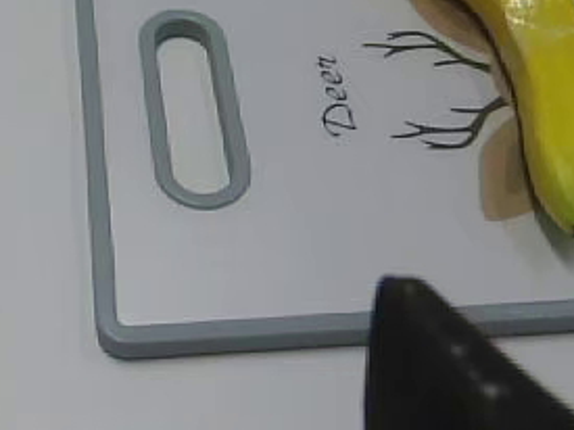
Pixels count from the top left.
Report the point-to-point distance between the surface at (316, 393) and the surface at (476, 401). Roughly is fine. Reply in plain English.
Answer:
In the real scene, the surface at (316, 393) and the surface at (476, 401) are separated by 30 centimetres, point to point.
I'd like the distance from the camera to the surface at (424, 405). Roughly is fine. Reply in plain English.
Answer:
The surface at (424, 405) is at a depth of 10 centimetres.
depth check: the surface at (487, 349) vs the surface at (218, 335), which is farther
Reply in plain English.
Answer:
Comparing how far the surface at (487, 349) and the surface at (218, 335) are from the camera, the farther is the surface at (218, 335).
Which is farther out, the surface at (476, 401) or the surface at (424, 216)? Reply in plain English.
Answer:
Of the surface at (476, 401) and the surface at (424, 216), the one farther from the camera is the surface at (424, 216).
